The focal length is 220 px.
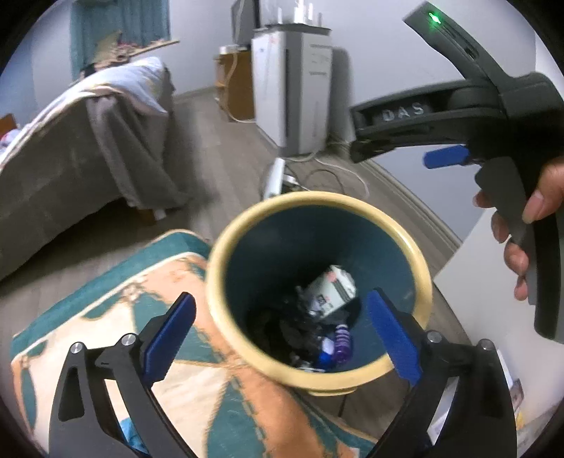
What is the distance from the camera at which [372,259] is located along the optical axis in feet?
1.050

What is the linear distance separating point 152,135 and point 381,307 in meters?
0.846

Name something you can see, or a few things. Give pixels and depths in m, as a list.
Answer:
- purple bottle [342, 344]: 0.332 m
- white carton [331, 292]: 0.376 m

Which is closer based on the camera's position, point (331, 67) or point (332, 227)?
point (332, 227)

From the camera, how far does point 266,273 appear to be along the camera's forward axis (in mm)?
351

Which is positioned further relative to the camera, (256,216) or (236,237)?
(256,216)

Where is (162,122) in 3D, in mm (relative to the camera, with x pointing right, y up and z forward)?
(-640, 590, 922)

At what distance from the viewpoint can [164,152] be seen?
104.5 centimetres

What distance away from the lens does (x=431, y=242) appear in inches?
23.08

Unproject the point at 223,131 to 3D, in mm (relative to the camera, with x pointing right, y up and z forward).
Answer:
(-365, 624, 1202)

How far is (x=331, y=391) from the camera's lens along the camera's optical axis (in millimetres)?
144

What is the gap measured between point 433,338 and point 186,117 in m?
1.970

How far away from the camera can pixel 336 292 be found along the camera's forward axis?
0.369 metres

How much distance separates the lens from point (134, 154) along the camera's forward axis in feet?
1.517

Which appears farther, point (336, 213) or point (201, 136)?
point (201, 136)

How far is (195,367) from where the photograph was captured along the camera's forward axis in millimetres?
172

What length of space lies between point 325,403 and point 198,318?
1.025 feet

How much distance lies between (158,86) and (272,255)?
0.999m
